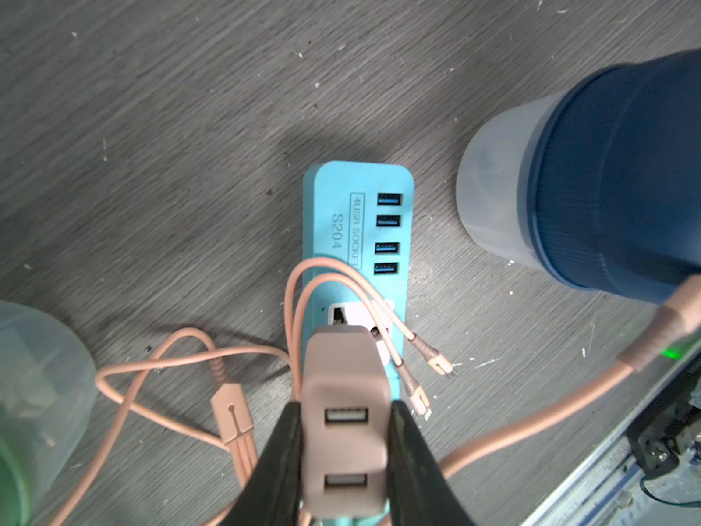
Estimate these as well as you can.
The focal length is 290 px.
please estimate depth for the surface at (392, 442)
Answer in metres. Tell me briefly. About 0.068 m from the camera.
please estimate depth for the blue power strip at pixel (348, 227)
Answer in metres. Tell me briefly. About 0.125 m from the camera.
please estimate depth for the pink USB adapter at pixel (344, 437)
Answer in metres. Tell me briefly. About 0.068 m from the camera.
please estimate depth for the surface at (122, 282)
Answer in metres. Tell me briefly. About 0.133 m from the camera.
